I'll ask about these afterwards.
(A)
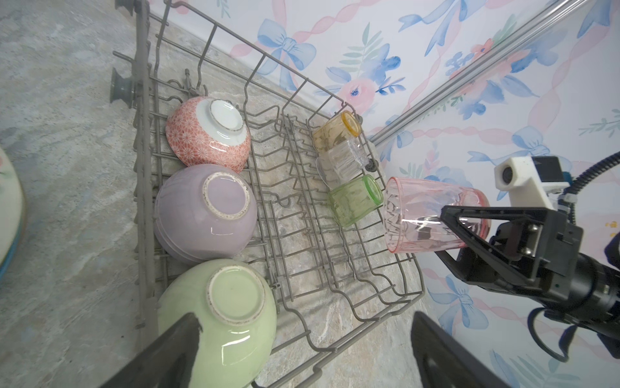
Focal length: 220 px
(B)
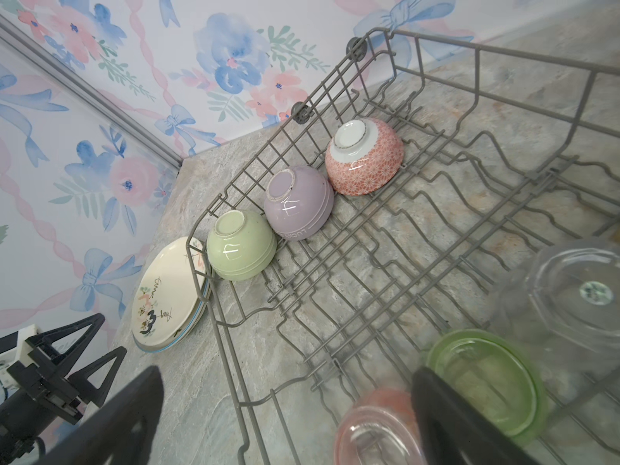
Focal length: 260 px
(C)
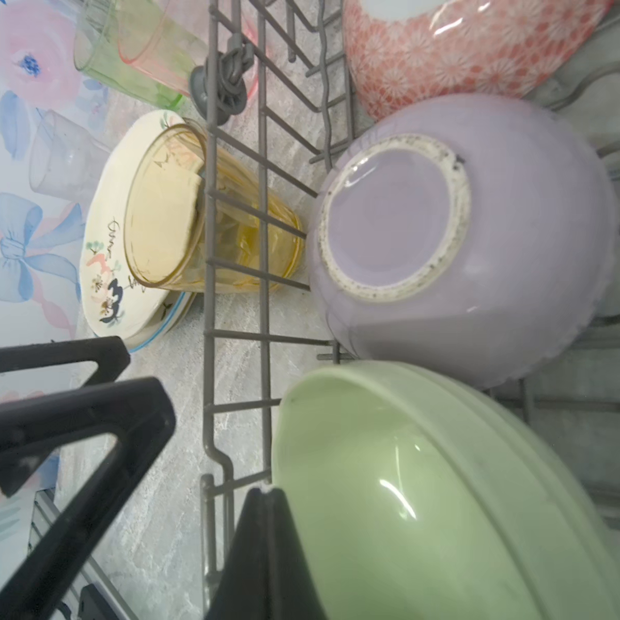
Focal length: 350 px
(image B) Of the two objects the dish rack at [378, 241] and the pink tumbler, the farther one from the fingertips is the dish rack.
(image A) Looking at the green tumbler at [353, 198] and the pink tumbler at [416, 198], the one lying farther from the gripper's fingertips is the green tumbler.
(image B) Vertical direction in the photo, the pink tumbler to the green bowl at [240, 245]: up.
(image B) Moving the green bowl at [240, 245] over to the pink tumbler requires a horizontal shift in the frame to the right.
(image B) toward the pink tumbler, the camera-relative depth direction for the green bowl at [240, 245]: closer
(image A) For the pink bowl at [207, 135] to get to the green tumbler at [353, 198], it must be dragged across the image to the right.
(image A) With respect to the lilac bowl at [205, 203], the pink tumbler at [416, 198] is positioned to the right in the frame.
